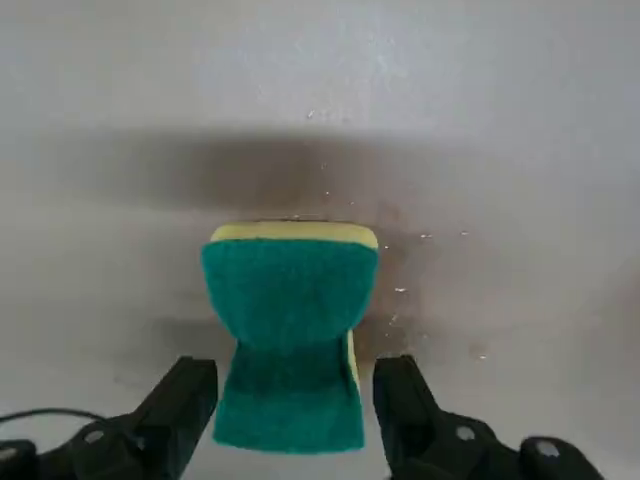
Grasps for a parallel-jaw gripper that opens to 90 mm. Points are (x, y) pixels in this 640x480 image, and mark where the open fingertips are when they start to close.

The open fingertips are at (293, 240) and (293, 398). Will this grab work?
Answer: No

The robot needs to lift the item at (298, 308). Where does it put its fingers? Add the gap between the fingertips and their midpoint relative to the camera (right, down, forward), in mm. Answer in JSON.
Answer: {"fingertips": [[212, 321], [373, 325]], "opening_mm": 75, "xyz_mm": [-14, 37, 181]}

